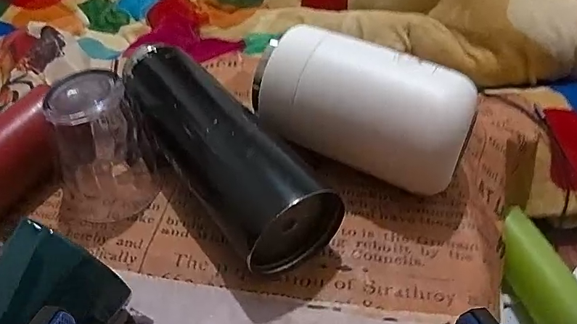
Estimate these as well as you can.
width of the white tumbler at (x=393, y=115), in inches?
3.0 in
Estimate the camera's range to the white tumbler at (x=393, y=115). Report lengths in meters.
0.249 m
